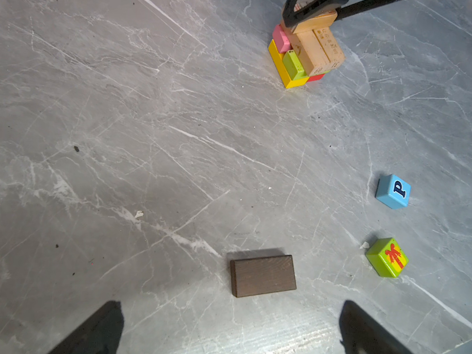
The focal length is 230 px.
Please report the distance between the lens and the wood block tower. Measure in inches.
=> 10.2 inches
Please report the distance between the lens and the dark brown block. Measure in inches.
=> 8.3 inches
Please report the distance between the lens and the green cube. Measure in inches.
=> 9.5 inches
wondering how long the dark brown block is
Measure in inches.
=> 2.4 inches
